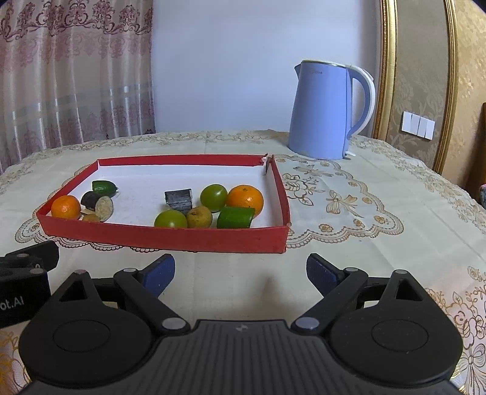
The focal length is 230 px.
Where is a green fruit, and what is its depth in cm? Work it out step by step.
Location: (170, 219)
Endpoints: (155, 218), (186, 219)
Size in the image = sqrt((186 - 155)^2 + (219 - 218)^2) = 31 px
True size: about 3.1 cm
Depth = focal length * true size / size in the image = 230 * 3.1 / 31 = 23.0 cm
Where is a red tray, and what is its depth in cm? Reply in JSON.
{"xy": [170, 235], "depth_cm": 20.9}
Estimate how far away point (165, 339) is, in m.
0.048
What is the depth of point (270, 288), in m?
0.187
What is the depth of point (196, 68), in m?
1.051
